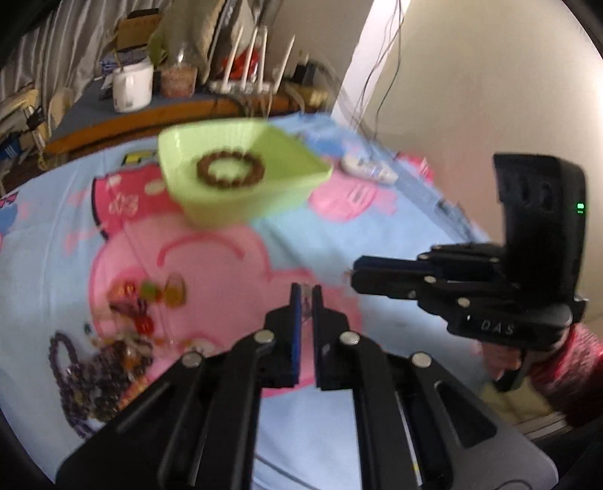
Operator: am i right that the point at (198, 184) is further from camera than the point at (145, 288)
Write 1 for yes and 0 for no.
Robot: 1
Operator: The point at (202, 162) is how far from the camera?
Robot: ~26.2 cm
Operator: Which of the two, the point at (376, 165) or the point at (262, 177), is further from the camera?
Robot: the point at (376, 165)
Operator: Please tell me the depth of the point at (389, 339) as seen from the camera.
Robot: ~18.0 cm
Operator: Could you estimate how far the point at (420, 317) is from the camera?
Robot: ~20.5 cm
Operator: The point at (376, 165) from the point at (389, 339), distance?
Robot: ~30.6 cm
